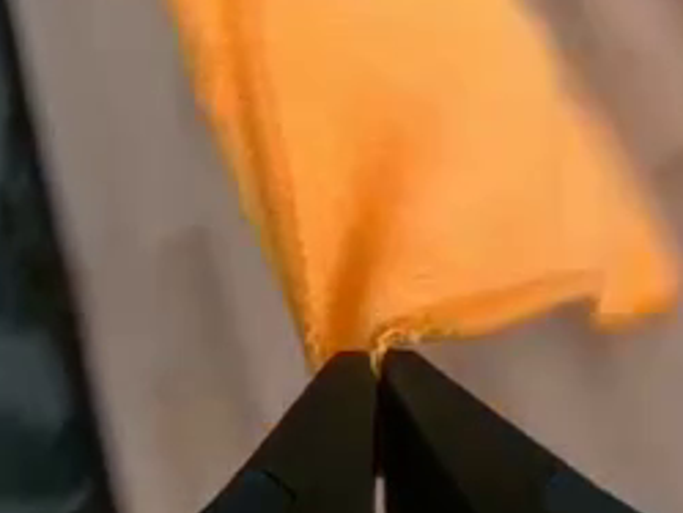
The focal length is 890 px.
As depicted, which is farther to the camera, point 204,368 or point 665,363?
point 204,368

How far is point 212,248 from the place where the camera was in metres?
0.502

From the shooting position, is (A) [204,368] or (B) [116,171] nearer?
(A) [204,368]

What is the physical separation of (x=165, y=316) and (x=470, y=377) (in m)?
0.179

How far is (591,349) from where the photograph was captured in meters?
0.415

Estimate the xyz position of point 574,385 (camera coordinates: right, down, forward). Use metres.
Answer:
(0.106, 0.059, 0.414)

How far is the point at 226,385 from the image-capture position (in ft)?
1.576

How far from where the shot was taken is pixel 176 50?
54.0 cm

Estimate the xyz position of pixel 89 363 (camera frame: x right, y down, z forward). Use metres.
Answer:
(-0.149, 0.063, 0.517)

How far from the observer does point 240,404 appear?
18.71 inches

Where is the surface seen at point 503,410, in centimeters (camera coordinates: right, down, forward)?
(7.6, 7.2, 42.5)

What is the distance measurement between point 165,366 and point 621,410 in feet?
0.797

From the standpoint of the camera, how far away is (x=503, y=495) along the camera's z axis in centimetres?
7.0

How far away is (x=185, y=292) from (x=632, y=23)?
0.275 m

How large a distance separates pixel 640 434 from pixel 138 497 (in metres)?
0.264

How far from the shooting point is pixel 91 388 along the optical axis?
20.19 inches

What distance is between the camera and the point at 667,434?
396 mm

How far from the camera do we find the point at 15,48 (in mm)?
593

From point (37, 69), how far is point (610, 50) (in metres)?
0.365

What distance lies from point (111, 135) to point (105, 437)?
184 mm

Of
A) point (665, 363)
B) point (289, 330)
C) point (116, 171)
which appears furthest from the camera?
point (116, 171)

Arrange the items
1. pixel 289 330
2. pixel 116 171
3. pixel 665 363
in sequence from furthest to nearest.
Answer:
pixel 116 171 > pixel 289 330 > pixel 665 363
